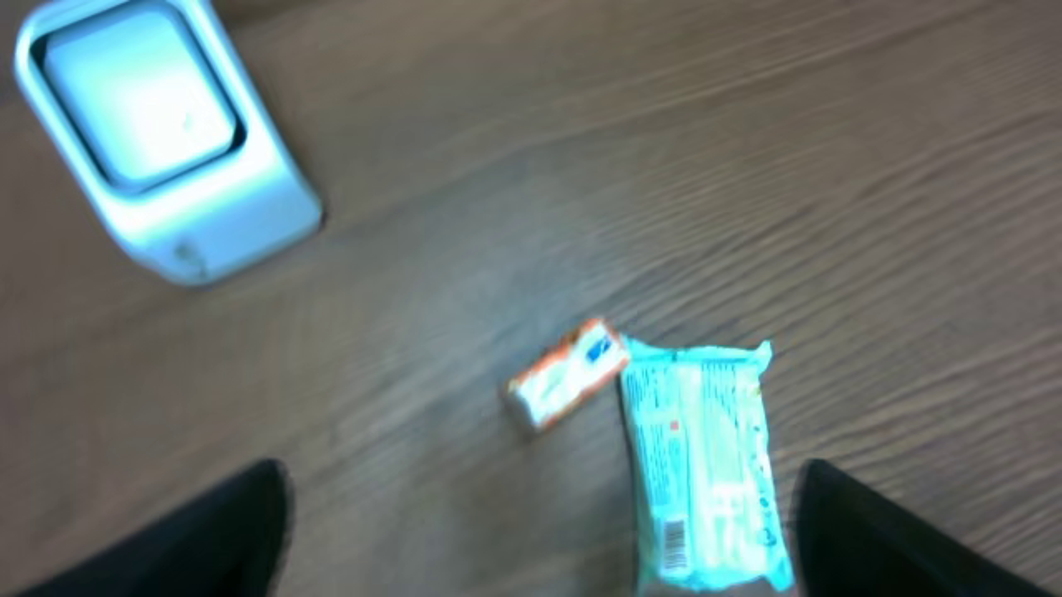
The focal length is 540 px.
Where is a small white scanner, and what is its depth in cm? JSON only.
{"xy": [135, 82], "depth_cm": 25.2}
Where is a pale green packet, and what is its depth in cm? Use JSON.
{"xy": [709, 523], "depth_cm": 27.0}
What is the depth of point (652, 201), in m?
0.329
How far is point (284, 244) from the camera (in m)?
0.317
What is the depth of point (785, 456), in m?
0.297
